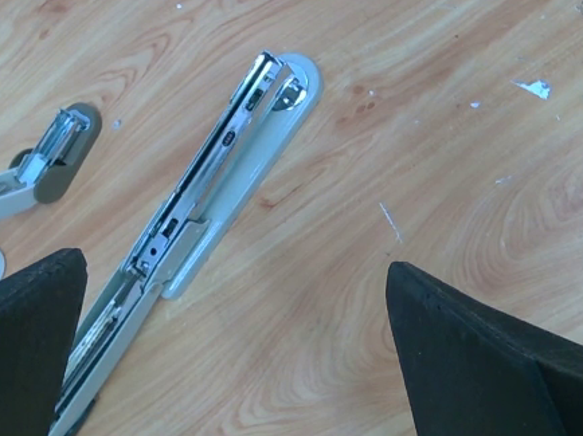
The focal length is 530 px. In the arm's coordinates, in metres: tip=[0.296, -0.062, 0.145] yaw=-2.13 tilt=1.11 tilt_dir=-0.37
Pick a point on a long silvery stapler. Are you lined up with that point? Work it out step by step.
Long silvery stapler: pixel (278, 93)
Where the gripper would land if it went straight down: (327, 287)
Error right in the picture ≈ -0.020 m
Error up in the picture ≈ 0.101 m
Picture right, in the arm's axes = (cos(yaw), sin(yaw)) = (cos(-2.13), sin(-2.13)) = (-0.531, -0.848)
Picture up, in the arm's axes = (-sin(yaw), cos(yaw)) = (0.848, -0.531)
Move = error right × picture right + error up × picture up = -0.020 × (-0.531, -0.848) + 0.101 × (0.848, -0.531) = (0.096, -0.037) m
Goal = tip + move = (0.296, -0.062) + (0.096, -0.037) = (0.392, -0.099) m
Distance to move = √(0.096² + (-0.037)²) = 0.103 m
Lined up (within 0.02 m)? 0.103 ≥ 0.02, so no
